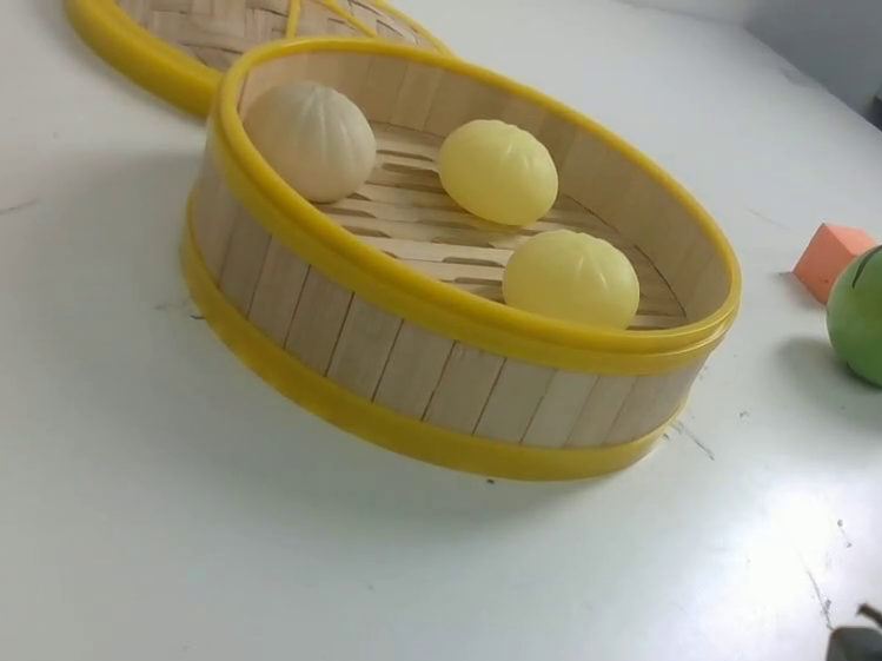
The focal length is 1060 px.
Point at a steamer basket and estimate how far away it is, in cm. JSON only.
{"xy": [343, 290], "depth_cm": 35.3}
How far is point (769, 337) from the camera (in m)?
0.588
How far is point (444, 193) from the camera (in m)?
0.487
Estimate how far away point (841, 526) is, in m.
0.467
